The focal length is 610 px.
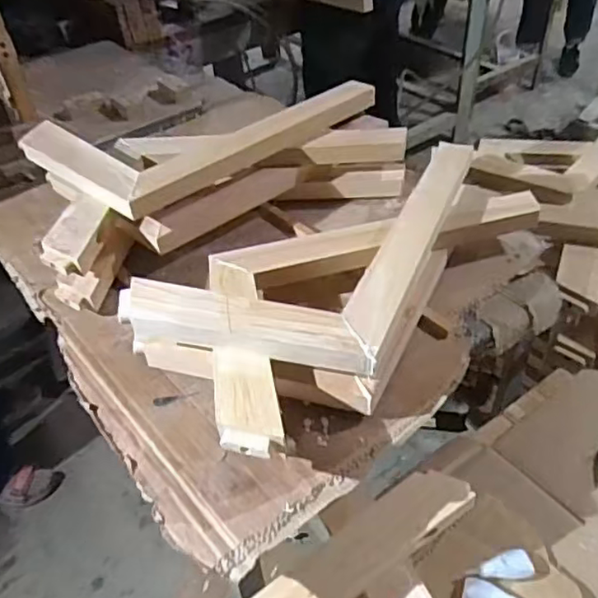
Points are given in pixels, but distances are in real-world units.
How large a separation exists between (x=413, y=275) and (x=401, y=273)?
1.9cm

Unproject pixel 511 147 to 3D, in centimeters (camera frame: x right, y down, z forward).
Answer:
(45.4, -32.1, 134.8)

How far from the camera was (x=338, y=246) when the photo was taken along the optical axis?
822 millimetres

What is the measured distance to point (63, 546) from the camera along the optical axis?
139.2 cm

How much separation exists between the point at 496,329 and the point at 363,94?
45.1 cm

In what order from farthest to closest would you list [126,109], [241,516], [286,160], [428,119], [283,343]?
[428,119] → [126,109] → [286,160] → [283,343] → [241,516]

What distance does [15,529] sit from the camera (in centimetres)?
140.3

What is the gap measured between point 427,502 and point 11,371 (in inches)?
56.30

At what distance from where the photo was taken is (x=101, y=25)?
5.161 ft

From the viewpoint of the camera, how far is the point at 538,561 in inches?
26.70

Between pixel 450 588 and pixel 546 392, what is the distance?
0.356 metres

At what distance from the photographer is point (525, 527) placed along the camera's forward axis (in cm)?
71.1

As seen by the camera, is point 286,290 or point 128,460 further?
point 286,290

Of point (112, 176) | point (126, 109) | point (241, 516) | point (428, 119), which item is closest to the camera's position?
point (241, 516)

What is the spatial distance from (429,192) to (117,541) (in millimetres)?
1080

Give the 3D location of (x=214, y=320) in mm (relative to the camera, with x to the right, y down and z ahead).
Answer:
(-91, 23, 667)

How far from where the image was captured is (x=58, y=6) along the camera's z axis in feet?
5.571

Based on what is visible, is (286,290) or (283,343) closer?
(283,343)

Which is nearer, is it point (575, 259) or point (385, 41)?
point (575, 259)

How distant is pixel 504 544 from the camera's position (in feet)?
2.293

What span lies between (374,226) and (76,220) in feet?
1.325

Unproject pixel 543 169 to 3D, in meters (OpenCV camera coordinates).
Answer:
(0.464, -0.245, 1.192)

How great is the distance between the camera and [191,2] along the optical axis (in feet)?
5.753
